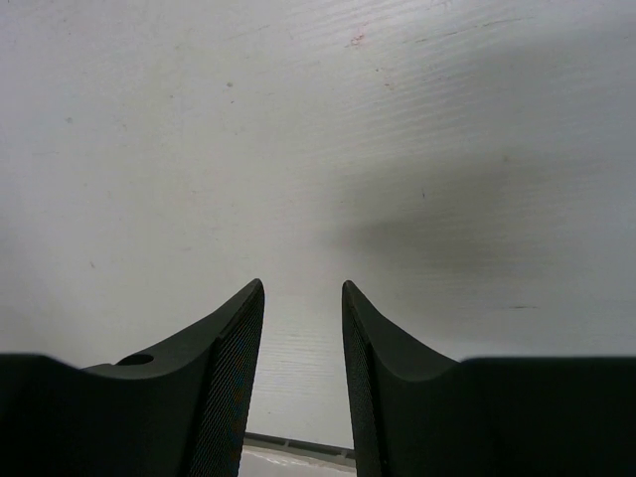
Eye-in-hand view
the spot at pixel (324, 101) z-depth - 17.3 cm
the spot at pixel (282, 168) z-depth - 19.8 cm
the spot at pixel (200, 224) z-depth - 24.0 cm
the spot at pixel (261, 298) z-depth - 14.1 cm
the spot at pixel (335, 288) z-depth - 23.2 cm
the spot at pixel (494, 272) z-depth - 19.1 cm
